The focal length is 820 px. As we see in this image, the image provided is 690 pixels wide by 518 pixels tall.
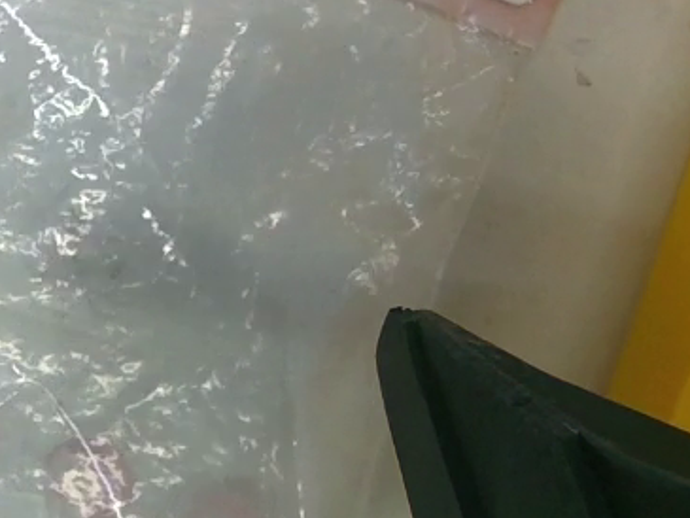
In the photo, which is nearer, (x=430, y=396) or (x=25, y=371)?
(x=430, y=396)

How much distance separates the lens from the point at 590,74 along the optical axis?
0.212 meters

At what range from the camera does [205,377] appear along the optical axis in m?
0.215

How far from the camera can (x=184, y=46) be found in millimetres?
196

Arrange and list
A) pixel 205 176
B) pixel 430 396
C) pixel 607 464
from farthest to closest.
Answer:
pixel 205 176 > pixel 430 396 > pixel 607 464

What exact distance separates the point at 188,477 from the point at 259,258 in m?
0.064

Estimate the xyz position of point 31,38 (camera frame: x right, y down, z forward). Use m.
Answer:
(-0.077, -0.054, 0.190)

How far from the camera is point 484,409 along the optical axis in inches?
4.29

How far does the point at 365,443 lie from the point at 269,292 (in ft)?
0.160

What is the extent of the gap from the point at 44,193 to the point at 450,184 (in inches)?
4.02

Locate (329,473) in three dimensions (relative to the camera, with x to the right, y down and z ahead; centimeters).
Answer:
(-0.5, 5.7, 22.6)

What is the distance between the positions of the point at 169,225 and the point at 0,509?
0.305ft

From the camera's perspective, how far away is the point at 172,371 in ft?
0.701

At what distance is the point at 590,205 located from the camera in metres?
0.219

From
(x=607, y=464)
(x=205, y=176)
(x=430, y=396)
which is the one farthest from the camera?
(x=205, y=176)

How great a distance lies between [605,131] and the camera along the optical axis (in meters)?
0.216

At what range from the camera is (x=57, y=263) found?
20.3 cm

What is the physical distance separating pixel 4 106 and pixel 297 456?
0.391ft

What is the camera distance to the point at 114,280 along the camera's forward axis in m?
0.206

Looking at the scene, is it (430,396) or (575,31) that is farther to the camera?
(575,31)

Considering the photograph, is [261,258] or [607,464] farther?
[261,258]

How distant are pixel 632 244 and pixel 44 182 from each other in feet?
0.487

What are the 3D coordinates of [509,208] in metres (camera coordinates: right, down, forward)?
(0.039, -0.013, 0.217)
